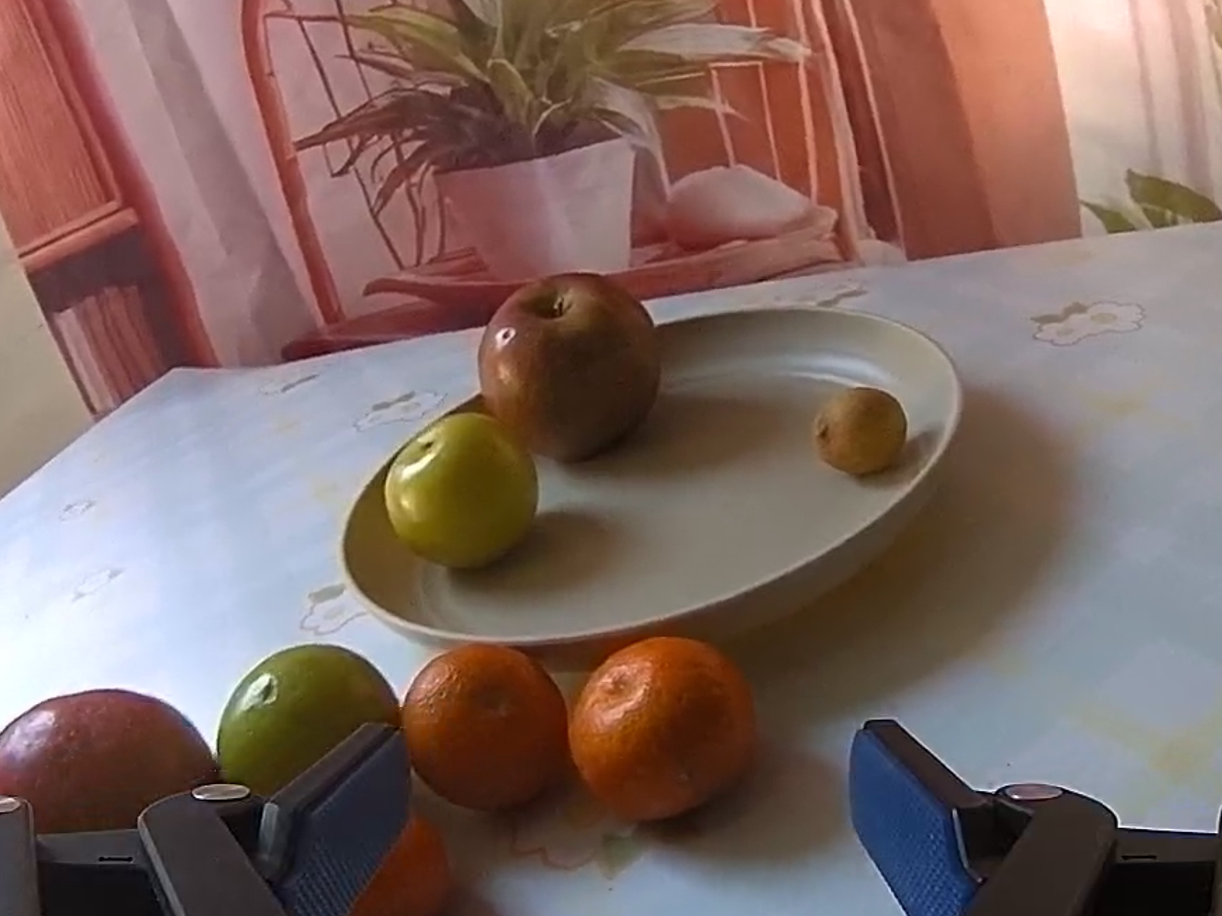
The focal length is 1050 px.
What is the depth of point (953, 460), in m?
0.311
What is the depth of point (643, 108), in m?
0.591
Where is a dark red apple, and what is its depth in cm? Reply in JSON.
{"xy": [566, 362], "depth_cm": 34.4}
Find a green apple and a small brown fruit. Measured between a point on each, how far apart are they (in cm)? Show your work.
Green apple: pixel (463, 490), depth: about 30.9 cm
Small brown fruit: pixel (859, 429), depth: about 29.8 cm
Gap in the image plane: about 11.7 cm
Depth gap = 30.9 - 29.8 = 1.1 cm
Distance = sqrt(gap in the image plane^2 + depth gap^2) = sqrt(11.7^2 + 1.1^2) = 11.8 cm
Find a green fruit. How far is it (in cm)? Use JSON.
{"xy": [299, 709], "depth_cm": 22.3}
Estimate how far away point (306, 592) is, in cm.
35.3
